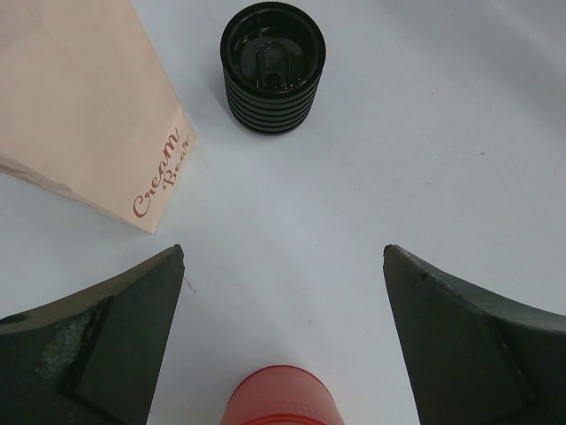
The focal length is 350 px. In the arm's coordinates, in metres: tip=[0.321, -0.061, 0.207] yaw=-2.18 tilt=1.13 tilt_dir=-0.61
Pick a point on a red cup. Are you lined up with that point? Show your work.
Red cup: at (278, 394)
Spot straight below the gripper: (285, 282)
Offset right in the picture ≈ -0.005 m
Offset up in the picture ≈ -0.080 m
Picture right, in the arm's axes = (cos(yaw), sin(yaw)) = (cos(-2.18), sin(-2.18)) = (-0.572, -0.820)
Picture up, in the arm's axes = (-sin(yaw), cos(yaw)) = (0.820, -0.572)
Move = offset right × picture right + offset up × picture up = -0.005 × (-0.572, -0.820) + (-0.080) × (0.820, -0.572) = (-0.063, 0.050) m
New position = tip + move = (0.321, -0.061) + (-0.063, 0.050) = (0.258, -0.011) m
Length of the move = √((-0.063)² + 0.050²) = 0.080 m
Lined up (within 0.02 m)? 0.080 ≥ 0.02, so no
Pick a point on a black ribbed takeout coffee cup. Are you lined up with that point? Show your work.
Black ribbed takeout coffee cup: at (271, 46)
Spot straight below the gripper: (285, 282)
Offset right in the picture ≈ -0.010 m
Offset up in the picture ≈ 0.201 m
Picture right, in the arm's axes = (cos(yaw), sin(yaw)) = (cos(-2.18), sin(-2.18)) = (-0.572, -0.820)
Picture up, in the arm's axes = (-sin(yaw), cos(yaw)) = (0.820, -0.572)
Move = offset right × picture right + offset up × picture up = -0.010 × (-0.572, -0.820) + 0.201 × (0.820, -0.572) = (0.171, -0.107) m
New position = tip + move = (0.321, -0.061) + (0.171, -0.107) = (0.492, -0.168) m
Length of the move = √(0.171² + (-0.107)²) = 0.202 m
Lined up (within 0.02 m)? 0.202 ≥ 0.02, so no
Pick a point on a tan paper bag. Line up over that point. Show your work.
Tan paper bag: at (97, 132)
Spot straight below the gripper: (285, 282)
Offset right in the picture ≈ -0.111 m
Offset up in the picture ≈ 0.081 m
Picture right, in the arm's axes = (cos(yaw), sin(yaw)) = (cos(-2.18), sin(-2.18)) = (-0.572, -0.820)
Picture up, in the arm's axes = (-sin(yaw), cos(yaw)) = (0.820, -0.572)
Move = offset right × picture right + offset up × picture up = -0.111 × (-0.572, -0.820) + 0.081 × (0.820, -0.572) = (0.130, 0.045) m
New position = tip + move = (0.321, -0.061) + (0.130, 0.045) = (0.451, -0.016) m
Length of the move = √(0.130² + 0.045²) = 0.138 m
Lined up before the move (within 0.02 m)? 0.138 ≥ 0.02, so no
